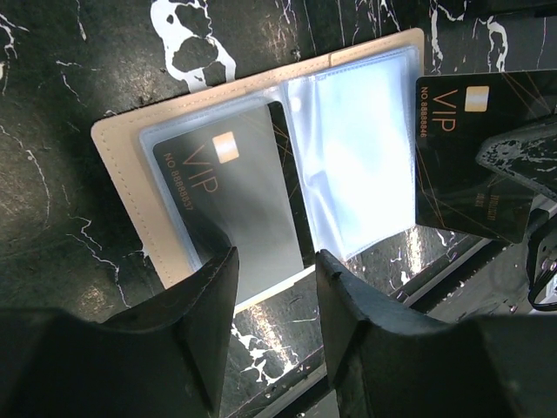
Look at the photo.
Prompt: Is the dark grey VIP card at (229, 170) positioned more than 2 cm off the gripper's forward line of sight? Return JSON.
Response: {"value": true}

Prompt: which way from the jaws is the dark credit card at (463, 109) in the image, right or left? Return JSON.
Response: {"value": "right"}

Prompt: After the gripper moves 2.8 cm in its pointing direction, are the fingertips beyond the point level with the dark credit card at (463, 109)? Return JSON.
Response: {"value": false}

